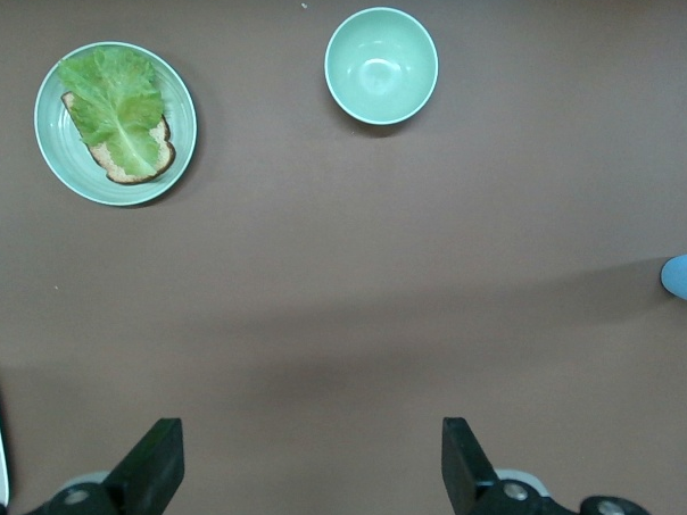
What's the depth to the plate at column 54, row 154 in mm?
about 554mm
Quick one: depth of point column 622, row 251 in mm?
about 608mm
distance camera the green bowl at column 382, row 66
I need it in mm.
about 562mm
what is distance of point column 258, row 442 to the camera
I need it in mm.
about 620mm
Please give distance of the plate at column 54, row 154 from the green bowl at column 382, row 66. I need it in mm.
about 433mm
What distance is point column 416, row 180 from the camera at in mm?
about 590mm
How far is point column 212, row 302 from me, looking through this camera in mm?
about 598mm
